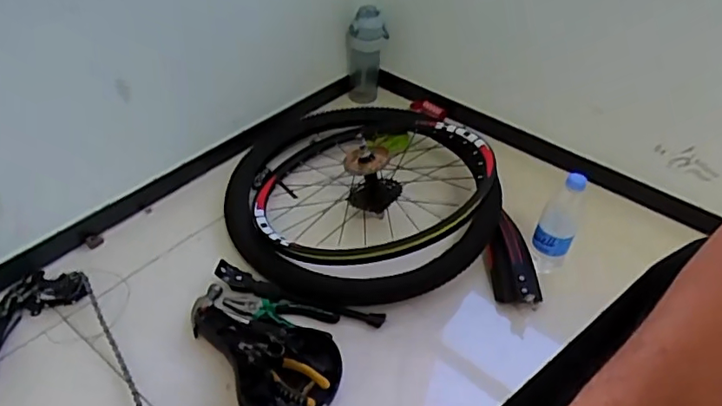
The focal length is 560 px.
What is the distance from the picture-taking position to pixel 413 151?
1.076 metres

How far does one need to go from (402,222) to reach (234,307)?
0.336m

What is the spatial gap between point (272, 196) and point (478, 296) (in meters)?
0.418

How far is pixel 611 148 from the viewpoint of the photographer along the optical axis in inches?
44.50

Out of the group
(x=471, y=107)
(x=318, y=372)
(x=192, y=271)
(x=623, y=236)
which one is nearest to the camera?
(x=318, y=372)

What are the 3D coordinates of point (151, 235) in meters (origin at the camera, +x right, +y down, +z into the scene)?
(-0.380, 0.059, 1.012)

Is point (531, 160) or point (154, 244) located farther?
point (531, 160)

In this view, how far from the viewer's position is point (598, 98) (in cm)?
107.0

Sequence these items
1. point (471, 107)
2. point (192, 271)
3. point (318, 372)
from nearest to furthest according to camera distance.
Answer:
1. point (318, 372)
2. point (192, 271)
3. point (471, 107)

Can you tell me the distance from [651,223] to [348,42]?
71.4 cm

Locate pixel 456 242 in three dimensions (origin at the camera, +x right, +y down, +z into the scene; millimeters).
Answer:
(164, 68, 966)

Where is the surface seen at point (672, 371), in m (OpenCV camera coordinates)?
(0.157, 0.085, 0.281)

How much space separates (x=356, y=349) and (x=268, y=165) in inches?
17.36

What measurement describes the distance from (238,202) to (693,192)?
2.934ft

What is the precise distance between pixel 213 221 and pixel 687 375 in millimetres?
878

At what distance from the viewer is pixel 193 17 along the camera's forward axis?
3.398 ft

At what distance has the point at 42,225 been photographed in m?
0.915

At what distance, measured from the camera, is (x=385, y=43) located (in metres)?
1.303

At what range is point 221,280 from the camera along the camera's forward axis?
0.918m

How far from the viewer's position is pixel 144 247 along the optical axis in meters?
0.991

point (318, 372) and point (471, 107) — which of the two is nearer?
point (318, 372)

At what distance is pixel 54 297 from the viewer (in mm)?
853
